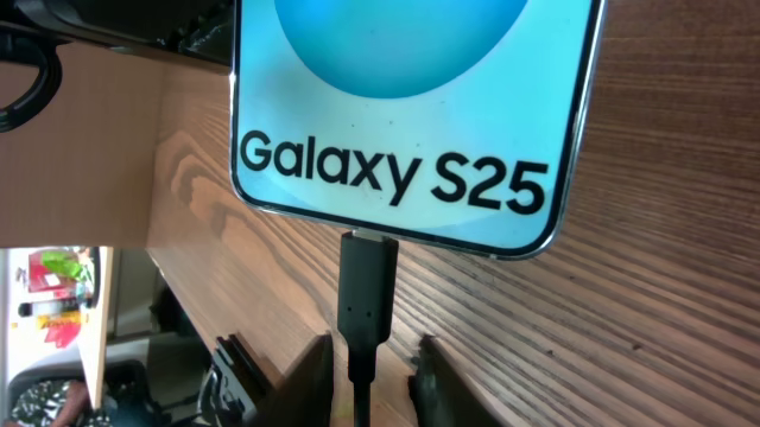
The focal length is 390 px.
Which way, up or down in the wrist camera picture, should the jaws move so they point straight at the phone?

Up in the wrist-cam view.

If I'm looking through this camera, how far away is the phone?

The depth is 3 inches.

